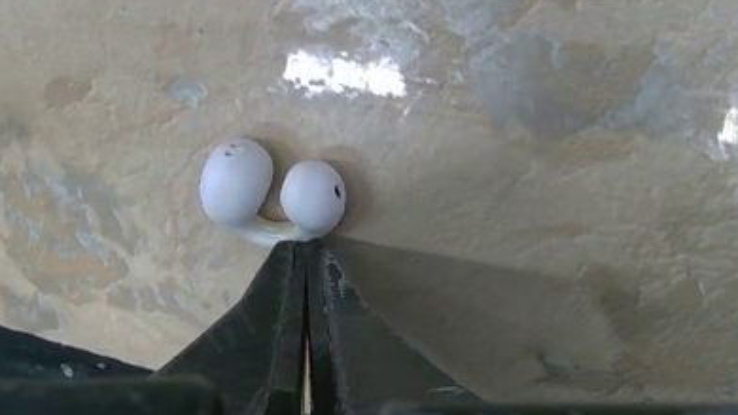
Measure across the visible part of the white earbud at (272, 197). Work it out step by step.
Physical size ≈ 2.8 cm
Edges: (201, 175), (340, 219)
Size in the image = sqrt((340 - 201)^2 + (219 - 175)^2) = 146 px
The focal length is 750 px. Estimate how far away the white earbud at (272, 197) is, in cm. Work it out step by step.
Distance from the camera = focal length * physical size / size in the image = 750 * 2.8 / 146 = 14.4 cm
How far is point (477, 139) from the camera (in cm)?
13.2
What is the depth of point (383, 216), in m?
0.144
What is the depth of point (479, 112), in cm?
13.0
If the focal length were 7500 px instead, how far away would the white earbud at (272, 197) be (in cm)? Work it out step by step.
Distance from the camera = focal length * physical size / size in the image = 7500 * 2.8 / 146 = 143.8 cm
